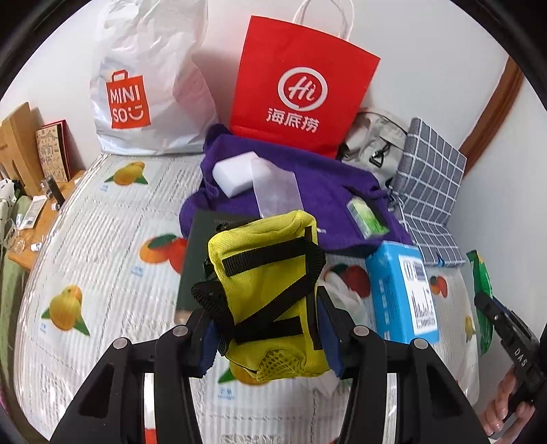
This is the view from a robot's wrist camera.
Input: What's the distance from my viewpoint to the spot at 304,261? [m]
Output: ~0.114 meters
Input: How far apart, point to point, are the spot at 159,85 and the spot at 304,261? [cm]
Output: ~29.2 centimeters
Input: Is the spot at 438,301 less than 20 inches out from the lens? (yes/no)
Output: yes
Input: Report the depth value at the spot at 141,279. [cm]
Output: ~21.2 centimeters
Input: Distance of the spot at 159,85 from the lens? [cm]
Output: ~20.1 centimeters
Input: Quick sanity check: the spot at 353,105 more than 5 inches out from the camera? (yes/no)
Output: yes
